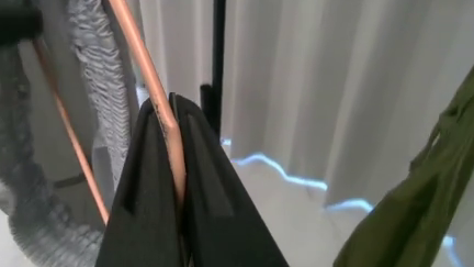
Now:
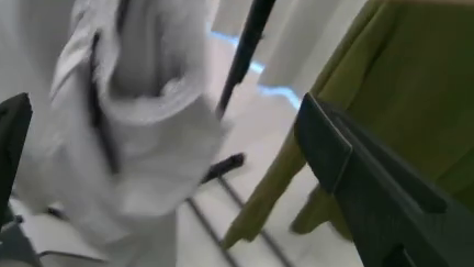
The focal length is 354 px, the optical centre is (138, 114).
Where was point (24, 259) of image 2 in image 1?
out of view
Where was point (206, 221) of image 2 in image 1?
out of view
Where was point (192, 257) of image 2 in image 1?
out of view
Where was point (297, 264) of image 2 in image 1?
out of view
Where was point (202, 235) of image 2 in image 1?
out of view
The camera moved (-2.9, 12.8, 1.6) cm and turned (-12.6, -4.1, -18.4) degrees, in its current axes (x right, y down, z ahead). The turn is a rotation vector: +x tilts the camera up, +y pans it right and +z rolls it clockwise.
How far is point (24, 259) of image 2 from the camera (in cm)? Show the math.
Same point in image 1: out of view, so can't triangulate
Depth ≈ 36.0 cm
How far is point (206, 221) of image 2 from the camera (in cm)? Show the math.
Same point in image 1: out of view, so can't triangulate
Depth ≈ 111.9 cm
